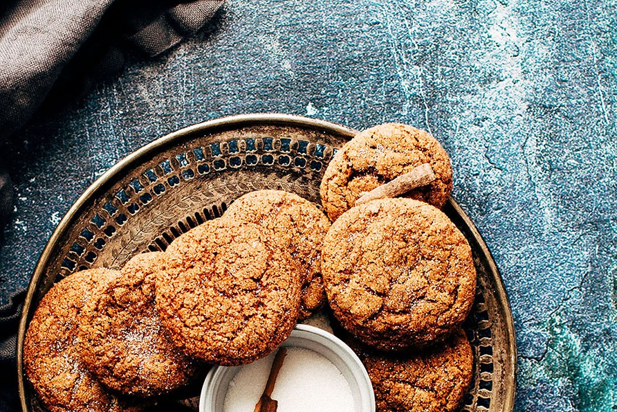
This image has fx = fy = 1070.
Could you tell me the width of the round baked cookie at (398,273)? In mm, please. Tell me briefly.
Answer: Just about 83 millimeters.
Give the depth of the cookie with sugar crystals at (68,356) relative to the camera. In mm, please. Tell me briefly.
Answer: 578 millimeters or so.
Distance between the cookie with sugar crystals at (68,356) and the round baked cookie at (398,273) please
In mm, please. Tell me briefly.
Answer: About 182 millimeters, straight-line.
